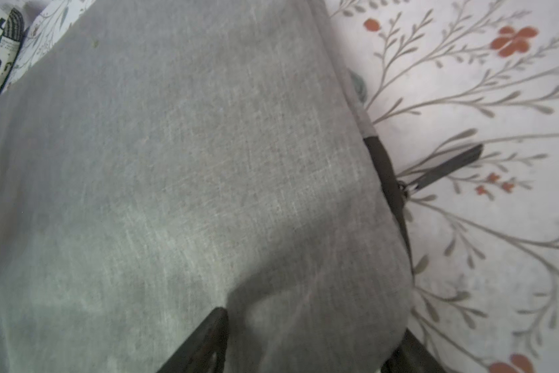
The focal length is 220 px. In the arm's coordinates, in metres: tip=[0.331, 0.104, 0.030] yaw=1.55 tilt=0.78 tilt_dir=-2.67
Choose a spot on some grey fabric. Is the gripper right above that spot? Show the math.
Grey fabric: pixel (183, 187)
Going straight down, the gripper lands at: (318, 311)
Gap right in the picture ≈ -0.050 m
Gap up in the picture ≈ 0.055 m
Picture right, in the arm's axes = (cos(yaw), sin(yaw)) = (cos(1.55), sin(1.55)) = (0.021, 1.000)
Picture up, in the arm's axes = (-sin(yaw), cos(yaw)) = (-1.000, 0.021)
Move = gap right * picture right + gap up * picture up = -0.050 * (0.021, 1.000) + 0.055 * (-1.000, 0.021) = (-0.056, -0.049) m
New position = tip + move = (0.331, 0.104) + (-0.056, -0.049) = (0.275, 0.055) m
Distance to move = sqrt((-0.056)^2 + (-0.049)^2) = 0.074 m
Lined up (within 0.02 m)? 0.074 >= 0.02, so no
